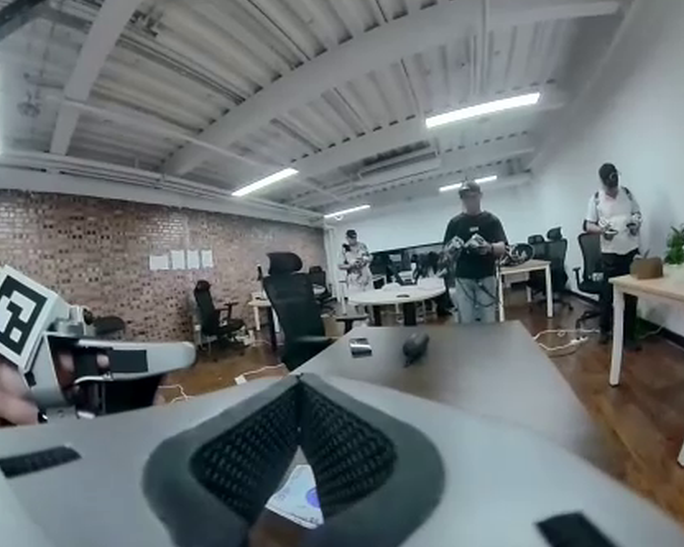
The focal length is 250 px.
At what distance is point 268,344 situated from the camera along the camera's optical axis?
3.806 metres

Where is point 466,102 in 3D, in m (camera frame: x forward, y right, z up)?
(2.808, 1.743, 2.212)

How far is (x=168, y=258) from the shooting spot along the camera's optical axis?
127.46 inches

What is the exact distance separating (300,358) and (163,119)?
298.5cm

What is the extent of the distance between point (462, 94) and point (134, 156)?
15.044ft

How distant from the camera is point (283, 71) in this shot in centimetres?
191.8

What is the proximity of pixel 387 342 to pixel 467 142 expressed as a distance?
4498 millimetres

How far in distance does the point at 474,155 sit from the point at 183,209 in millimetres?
5353

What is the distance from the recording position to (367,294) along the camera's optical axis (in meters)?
2.746

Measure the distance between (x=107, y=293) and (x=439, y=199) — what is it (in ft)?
20.808

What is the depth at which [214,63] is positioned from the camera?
1577 mm

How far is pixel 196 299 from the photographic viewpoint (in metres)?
3.248

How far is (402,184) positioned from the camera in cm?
555.5

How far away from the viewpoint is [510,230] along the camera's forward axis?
16.314ft

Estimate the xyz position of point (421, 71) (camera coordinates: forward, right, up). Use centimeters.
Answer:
(217.3, 93.6, 210.6)

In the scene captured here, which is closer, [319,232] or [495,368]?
[495,368]

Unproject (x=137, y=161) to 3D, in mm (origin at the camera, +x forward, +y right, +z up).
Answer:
(2680, -2981, 1655)

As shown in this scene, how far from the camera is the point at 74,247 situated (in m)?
1.988

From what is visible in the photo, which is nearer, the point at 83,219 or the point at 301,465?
the point at 301,465

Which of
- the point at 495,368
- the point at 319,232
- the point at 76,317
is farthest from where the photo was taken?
the point at 319,232

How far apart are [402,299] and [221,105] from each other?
2.773 meters

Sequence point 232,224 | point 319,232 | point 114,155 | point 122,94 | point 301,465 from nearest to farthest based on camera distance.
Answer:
1. point 301,465
2. point 122,94
3. point 114,155
4. point 232,224
5. point 319,232

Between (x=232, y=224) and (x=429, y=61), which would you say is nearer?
(x=429, y=61)
